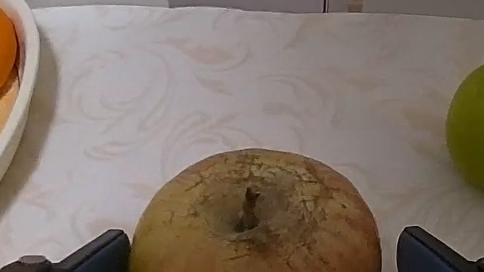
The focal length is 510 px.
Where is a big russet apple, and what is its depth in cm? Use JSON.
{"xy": [256, 260], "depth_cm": 11.7}
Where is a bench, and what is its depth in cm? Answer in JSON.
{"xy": [205, 87], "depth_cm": 23.3}
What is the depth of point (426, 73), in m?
0.234
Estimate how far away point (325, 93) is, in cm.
22.9
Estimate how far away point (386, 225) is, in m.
0.188
